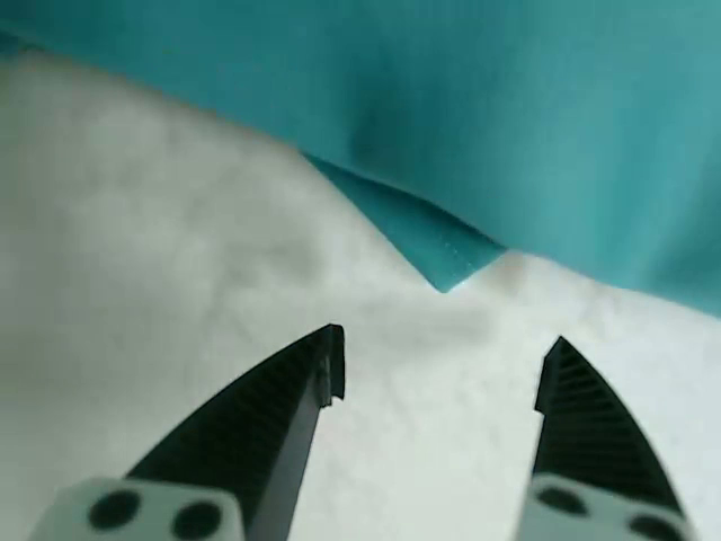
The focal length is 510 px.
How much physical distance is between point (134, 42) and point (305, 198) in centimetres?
5.0

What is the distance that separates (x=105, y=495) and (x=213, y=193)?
0.243ft

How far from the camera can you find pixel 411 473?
0.170 m

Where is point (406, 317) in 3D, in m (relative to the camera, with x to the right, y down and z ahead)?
(0.010, 0.013, 0.141)

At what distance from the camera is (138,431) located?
0.166m

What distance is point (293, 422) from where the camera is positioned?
98 mm

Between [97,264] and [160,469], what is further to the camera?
[97,264]

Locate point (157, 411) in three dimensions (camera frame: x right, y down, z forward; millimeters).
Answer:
(-68, 45, 162)

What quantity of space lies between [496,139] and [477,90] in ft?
0.038

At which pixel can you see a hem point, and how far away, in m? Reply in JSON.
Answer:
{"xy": [455, 265], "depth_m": 0.130}

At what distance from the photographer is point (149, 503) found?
7.3 cm

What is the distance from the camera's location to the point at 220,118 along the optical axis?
0.119 m

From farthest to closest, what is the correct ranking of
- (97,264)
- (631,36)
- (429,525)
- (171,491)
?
(429,525)
(97,264)
(631,36)
(171,491)

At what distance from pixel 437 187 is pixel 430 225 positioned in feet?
0.034

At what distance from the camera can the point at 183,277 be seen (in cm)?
13.8

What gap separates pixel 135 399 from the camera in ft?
0.523

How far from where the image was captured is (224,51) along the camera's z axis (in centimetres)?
11.1

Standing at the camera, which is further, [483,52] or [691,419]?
[691,419]
